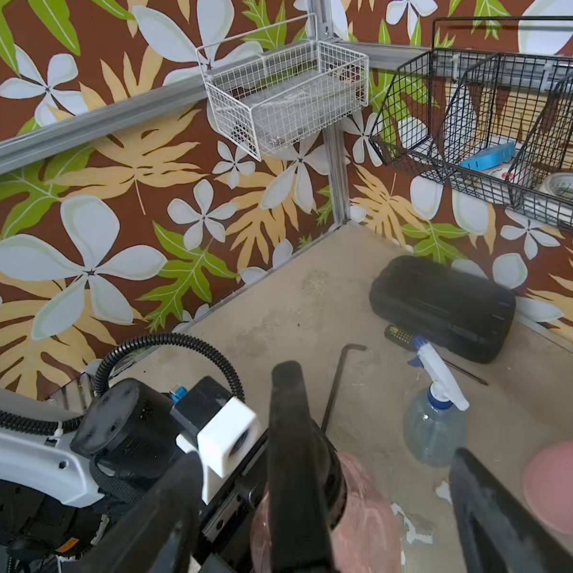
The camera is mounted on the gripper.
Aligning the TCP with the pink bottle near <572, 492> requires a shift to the right.
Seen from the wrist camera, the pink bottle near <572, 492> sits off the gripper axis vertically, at 26cm down.
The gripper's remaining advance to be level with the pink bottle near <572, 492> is 16cm.
